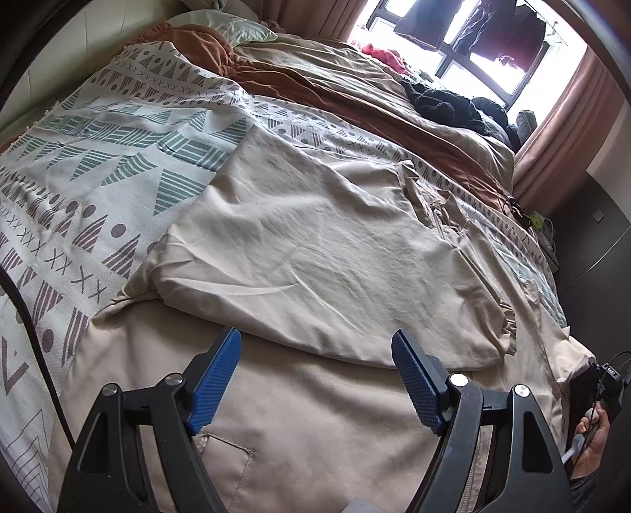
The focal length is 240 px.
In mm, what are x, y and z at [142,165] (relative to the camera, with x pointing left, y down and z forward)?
(200, -119, 214)

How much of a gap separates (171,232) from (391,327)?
202 mm

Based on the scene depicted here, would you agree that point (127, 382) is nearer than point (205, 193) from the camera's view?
Yes

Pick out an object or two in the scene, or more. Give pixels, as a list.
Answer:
- patterned blanket [98,158]

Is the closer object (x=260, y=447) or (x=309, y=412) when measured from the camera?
(x=260, y=447)

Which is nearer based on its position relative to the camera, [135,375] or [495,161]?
[135,375]

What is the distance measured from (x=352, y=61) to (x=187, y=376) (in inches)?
49.38

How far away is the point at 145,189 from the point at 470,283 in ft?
1.374

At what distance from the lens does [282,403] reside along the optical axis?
138mm

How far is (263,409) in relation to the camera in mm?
130

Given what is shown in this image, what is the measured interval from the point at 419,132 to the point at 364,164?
1.261 feet

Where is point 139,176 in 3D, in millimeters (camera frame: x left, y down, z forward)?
(194, -100, 205)

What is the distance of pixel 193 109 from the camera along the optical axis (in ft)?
1.057

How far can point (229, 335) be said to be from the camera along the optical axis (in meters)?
0.102

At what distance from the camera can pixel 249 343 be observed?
15.7 cm

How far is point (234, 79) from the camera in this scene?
1.515 feet

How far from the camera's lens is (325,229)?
259mm

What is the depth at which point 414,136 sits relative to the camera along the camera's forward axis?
1.915 feet
